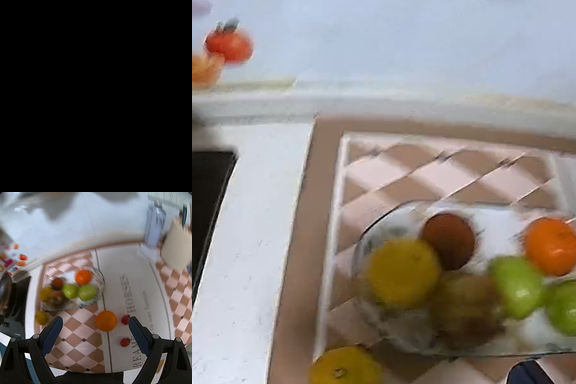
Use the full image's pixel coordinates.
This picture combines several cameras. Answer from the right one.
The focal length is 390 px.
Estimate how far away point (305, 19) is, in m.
0.384
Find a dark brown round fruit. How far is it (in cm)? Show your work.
Location: (448, 239)
Opposite edges: (434, 215), (469, 261)
Apparent size = √((469 - 434)² + (261 - 215)²) = 58 px
Physical size ≈ 5.3 cm
Distance from the camera = focal length × physical size / apparent size = 390 × 5.3 / 58 = 35.6 cm
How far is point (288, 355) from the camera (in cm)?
35.0
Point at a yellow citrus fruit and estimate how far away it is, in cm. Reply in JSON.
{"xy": [345, 380], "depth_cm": 28.2}
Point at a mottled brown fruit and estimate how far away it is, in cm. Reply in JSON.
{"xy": [468, 306], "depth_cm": 29.5}
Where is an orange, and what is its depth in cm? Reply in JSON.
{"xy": [552, 245], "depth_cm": 33.6}
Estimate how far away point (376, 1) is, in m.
0.357
